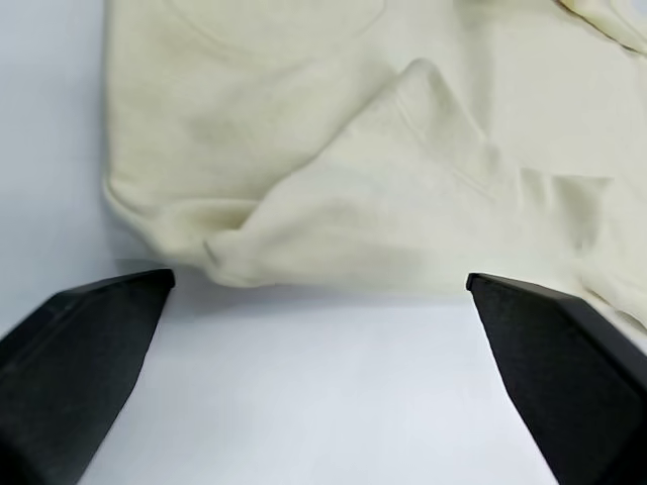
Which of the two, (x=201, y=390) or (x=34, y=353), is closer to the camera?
(x=34, y=353)

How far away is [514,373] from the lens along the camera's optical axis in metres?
0.078

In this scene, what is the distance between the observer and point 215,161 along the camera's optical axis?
9.2 centimetres

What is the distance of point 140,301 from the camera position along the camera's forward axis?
3.33 inches

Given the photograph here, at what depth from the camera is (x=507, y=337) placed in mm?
82

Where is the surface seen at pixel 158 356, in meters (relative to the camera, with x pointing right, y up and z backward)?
(-0.051, -0.030, -0.095)

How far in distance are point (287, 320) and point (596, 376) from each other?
8.6cm

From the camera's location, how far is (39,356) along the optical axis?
53 millimetres

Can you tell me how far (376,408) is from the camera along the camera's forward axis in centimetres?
12.2

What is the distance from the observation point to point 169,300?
0.097 meters

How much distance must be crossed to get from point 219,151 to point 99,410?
7.4cm

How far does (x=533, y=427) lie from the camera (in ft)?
0.233

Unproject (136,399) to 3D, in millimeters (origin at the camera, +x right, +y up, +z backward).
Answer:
(-55, -42, -91)

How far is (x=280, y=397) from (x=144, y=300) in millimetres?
56

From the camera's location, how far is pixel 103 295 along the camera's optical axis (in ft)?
0.228

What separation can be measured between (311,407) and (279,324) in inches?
1.29

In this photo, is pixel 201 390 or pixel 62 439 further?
pixel 201 390

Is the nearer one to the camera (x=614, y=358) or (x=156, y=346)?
(x=614, y=358)

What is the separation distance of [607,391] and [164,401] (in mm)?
107

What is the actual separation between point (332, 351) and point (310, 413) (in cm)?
2.3

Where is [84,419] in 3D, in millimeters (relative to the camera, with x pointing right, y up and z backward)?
(-51, -34, -65)
